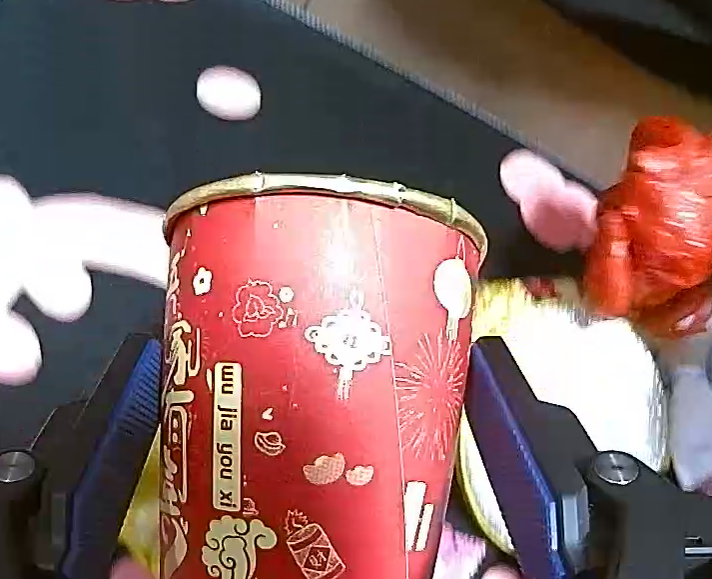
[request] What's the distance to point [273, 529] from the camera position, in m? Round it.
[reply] The depth is 0.08m.
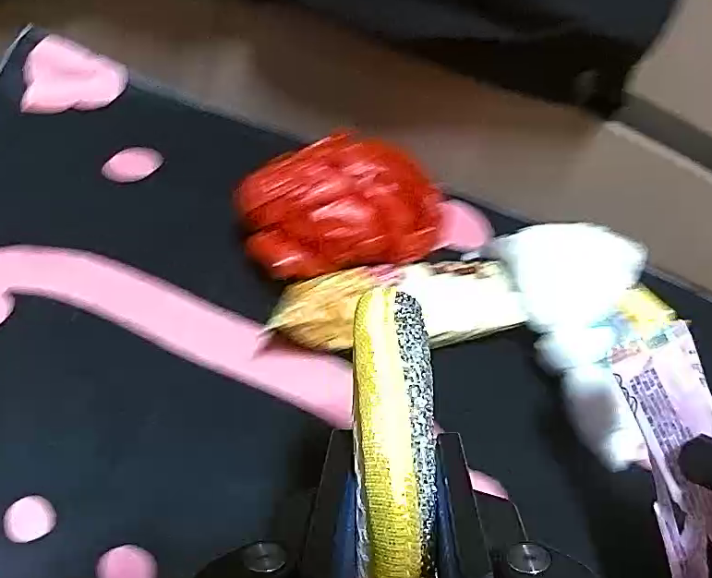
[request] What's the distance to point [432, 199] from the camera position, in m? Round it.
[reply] The depth is 0.29m.
